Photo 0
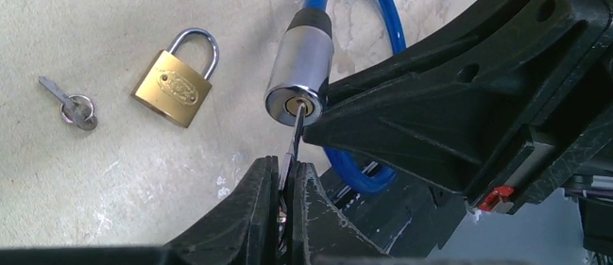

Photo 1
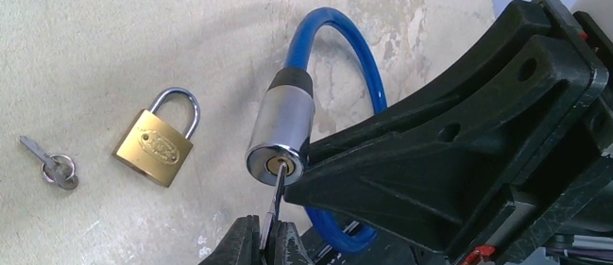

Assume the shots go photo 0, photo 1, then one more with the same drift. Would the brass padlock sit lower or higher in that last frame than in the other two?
Lower
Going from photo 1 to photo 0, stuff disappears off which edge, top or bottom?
Top
